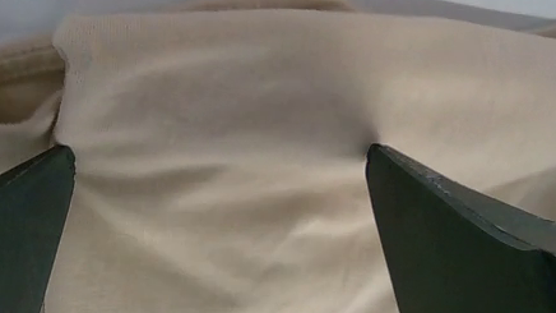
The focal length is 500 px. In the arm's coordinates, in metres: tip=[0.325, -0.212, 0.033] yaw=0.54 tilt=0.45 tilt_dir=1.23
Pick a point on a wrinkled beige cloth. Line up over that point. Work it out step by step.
Wrinkled beige cloth: at (221, 272)
Going straight down, the gripper lands at: (217, 156)
Gap right in the image ~ -0.002 m
Gap up in the image ~ -0.046 m
Image right, in the arm's axes = (cos(yaw), sin(yaw)) = (cos(0.54), sin(0.54)) = (0.858, 0.514)
Image up, in the arm's axes = (-sin(yaw), cos(yaw)) = (-0.514, 0.858)
Move = gap right * image right + gap up * image up = -0.002 * (0.858, 0.514) + (-0.046) * (-0.514, 0.858) = (0.022, -0.040) m
New position = tip + move = (0.325, -0.212) + (0.022, -0.040) = (0.347, -0.252) m
Distance to move = sqrt(0.022**2 + (-0.040)**2) = 0.046 m
Lined up to begin with (within 0.02 m)? 0.046 >= 0.02, so no
